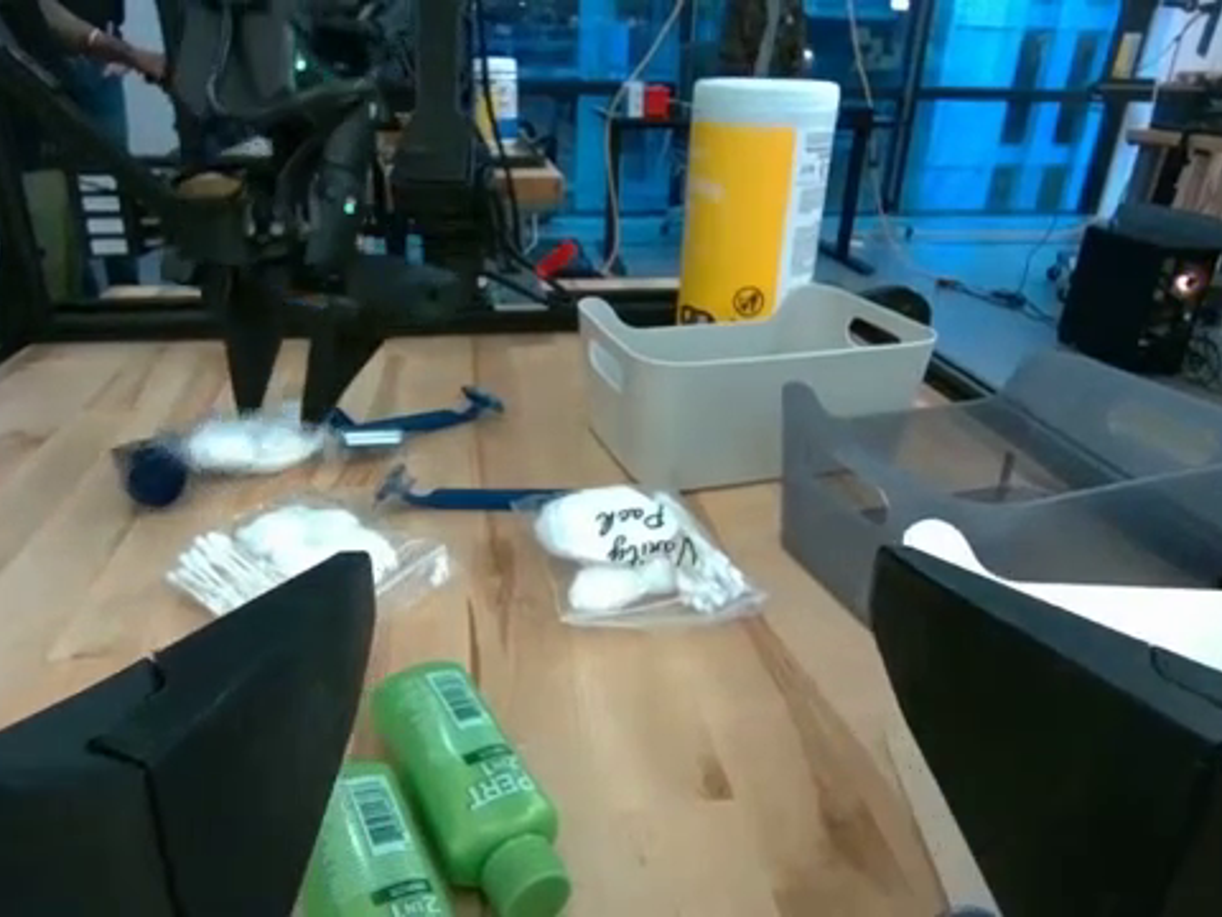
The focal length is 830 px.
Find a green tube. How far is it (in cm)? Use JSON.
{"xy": [474, 788], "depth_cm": 25.3}
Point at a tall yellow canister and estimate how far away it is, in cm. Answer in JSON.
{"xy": [762, 118], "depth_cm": 58.5}
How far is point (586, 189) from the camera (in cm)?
483.2
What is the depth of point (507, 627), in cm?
36.4
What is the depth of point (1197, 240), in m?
3.136
